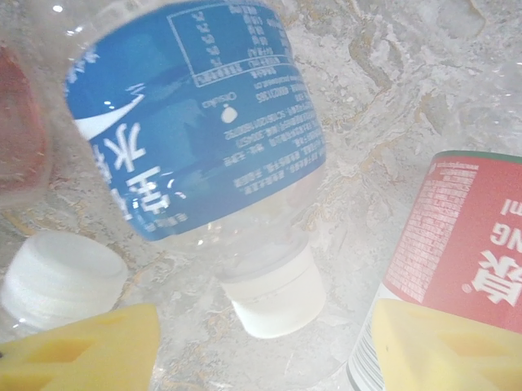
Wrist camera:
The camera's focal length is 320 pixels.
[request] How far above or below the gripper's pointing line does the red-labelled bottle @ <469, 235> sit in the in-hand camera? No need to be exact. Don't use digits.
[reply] one inch up
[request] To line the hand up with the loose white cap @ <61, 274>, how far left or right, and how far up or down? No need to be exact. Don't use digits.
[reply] two inches to the left / one inch up
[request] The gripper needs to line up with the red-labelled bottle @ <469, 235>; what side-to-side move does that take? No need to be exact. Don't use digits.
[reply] two inches to the right
